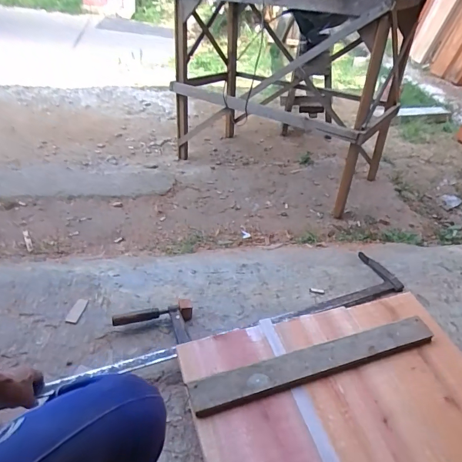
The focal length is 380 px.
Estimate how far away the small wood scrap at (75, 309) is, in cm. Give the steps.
Edges: (83, 299), (69, 323)
Physical size: about 7.4 cm
Apparent size = sqrt((83 - 69)^2 + (323 - 299)^2) = 28 px
Depth = focal length * physical size / apparent size = 380 * 7.4 / 28 = 100.4 cm
